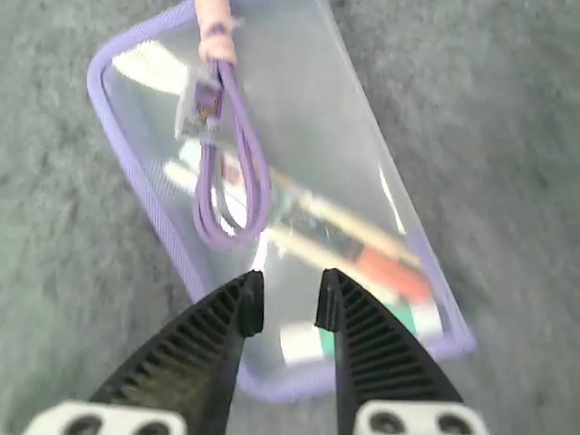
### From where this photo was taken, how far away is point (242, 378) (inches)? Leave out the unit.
8.9

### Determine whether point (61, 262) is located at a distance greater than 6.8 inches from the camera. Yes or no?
yes

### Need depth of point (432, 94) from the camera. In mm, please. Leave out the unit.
224

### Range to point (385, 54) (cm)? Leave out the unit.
22.5

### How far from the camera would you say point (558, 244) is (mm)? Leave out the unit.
221

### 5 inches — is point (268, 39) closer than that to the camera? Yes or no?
no

